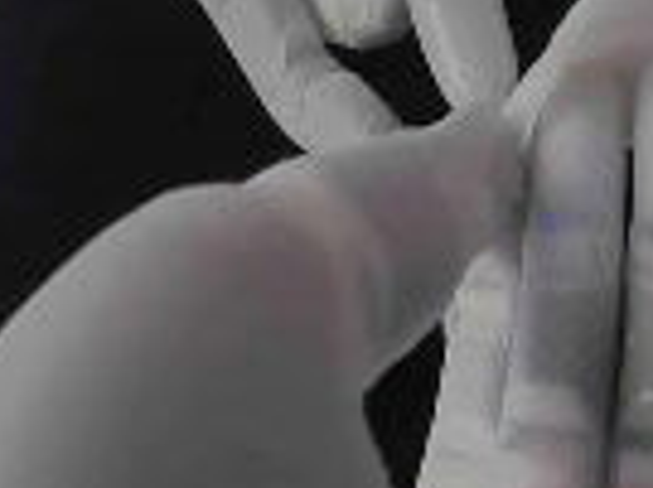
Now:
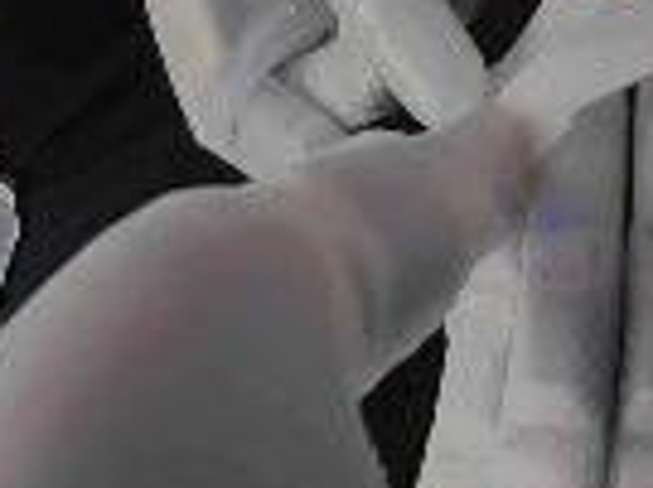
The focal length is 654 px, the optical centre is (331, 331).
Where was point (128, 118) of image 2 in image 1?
out of view
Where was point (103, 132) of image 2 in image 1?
out of view
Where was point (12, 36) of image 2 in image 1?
out of view
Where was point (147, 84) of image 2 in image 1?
out of view
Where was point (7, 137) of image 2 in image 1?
out of view
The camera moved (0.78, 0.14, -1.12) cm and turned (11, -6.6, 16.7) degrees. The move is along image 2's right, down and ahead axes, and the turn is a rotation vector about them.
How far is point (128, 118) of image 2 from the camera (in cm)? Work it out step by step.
Same point in image 1: out of view, so can't triangulate
Depth ~ 128.5 cm
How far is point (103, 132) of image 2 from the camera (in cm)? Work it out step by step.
Same point in image 1: out of view, so can't triangulate
Depth ~ 133.7 cm
